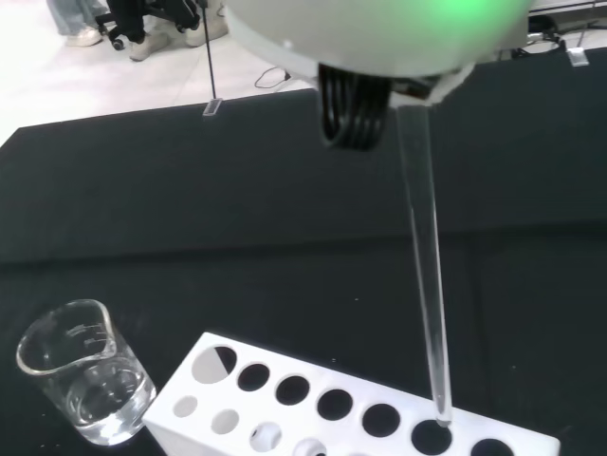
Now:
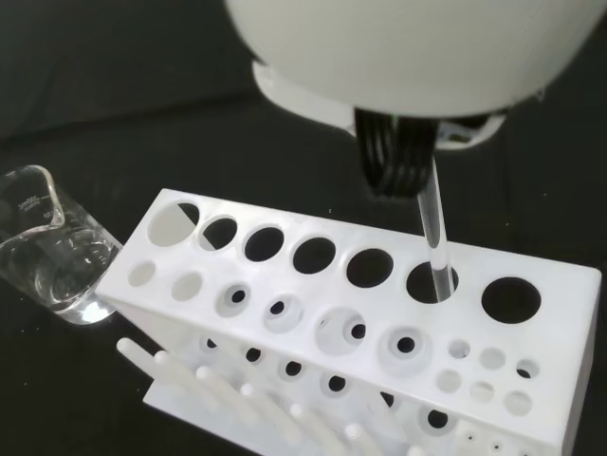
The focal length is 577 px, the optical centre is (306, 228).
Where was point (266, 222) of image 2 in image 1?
[294, 371]
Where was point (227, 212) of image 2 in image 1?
[261, 358]
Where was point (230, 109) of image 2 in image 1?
[249, 259]
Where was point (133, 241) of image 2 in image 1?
[178, 376]
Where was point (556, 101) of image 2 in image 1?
[522, 287]
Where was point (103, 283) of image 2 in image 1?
[150, 411]
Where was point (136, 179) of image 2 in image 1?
[159, 312]
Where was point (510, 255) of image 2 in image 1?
[492, 420]
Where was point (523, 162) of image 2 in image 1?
[496, 336]
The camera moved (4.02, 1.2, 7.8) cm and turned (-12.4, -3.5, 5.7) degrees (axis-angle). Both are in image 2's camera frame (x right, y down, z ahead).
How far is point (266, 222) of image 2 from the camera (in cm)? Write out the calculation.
Same point in image 1: (294, 371)
Lens distortion: small
Without the rotation = (294, 371) rotated by (12.4, 3.5, -5.7) degrees = (337, 242)
Disparity in x = 337 − 266 = 71 px
Pixels from centre = 337 − 306 = 31 px
Depth = (focal length × move right − pixels from centre × move ahead) ÷ disparity = (577 × 4.02 − 31 × 7.8) ÷ 71 = (2319.54 − 241.8) ÷ 71 = 2077.74 ÷ 71 = 29.3 cm
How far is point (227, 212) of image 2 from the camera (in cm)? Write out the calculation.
Same point in image 1: (261, 358)
Lens distortion: small
Without the rotation = (261, 358) rotated by (12.4, 3.5, -5.7) degrees = (304, 233)
Disparity in x = 304 − 227 = 77 px
Pixels from centre = 304 − 306 = -2 px
Depth = (focal length × move right − pixels from centre × move ahead) ÷ disparity = (577 × 4.02 − (-2) × 7.8) ÷ 77 = (2319.54 − (-15.6)) ÷ 77 = 2335.14 ÷ 77 = 30.3 cm
